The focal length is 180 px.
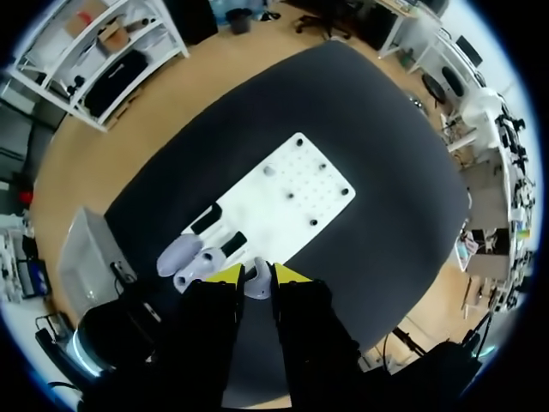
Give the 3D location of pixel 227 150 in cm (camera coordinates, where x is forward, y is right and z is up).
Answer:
(33.2, -6.9, 9.4)

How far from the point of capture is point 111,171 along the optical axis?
1170 mm

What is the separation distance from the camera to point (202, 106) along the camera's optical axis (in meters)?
1.188

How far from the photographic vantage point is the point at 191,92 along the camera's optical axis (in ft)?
3.968

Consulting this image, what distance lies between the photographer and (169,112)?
119.9 centimetres

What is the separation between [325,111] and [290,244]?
276 mm

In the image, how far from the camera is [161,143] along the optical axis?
117.1 centimetres

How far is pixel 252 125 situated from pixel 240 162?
0.080 m

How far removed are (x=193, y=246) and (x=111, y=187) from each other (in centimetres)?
161.9

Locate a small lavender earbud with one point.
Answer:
(256, 287)

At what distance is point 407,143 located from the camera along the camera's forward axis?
31.7cm

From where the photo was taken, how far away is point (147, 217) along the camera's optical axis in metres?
0.325

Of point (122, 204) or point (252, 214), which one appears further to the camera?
point (122, 204)

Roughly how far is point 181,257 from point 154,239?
0.812 ft

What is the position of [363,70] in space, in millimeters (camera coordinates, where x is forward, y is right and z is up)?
(345, 270, 352)

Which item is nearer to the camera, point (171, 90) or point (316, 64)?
point (316, 64)

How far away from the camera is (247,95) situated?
345mm

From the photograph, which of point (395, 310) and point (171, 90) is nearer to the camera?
point (395, 310)
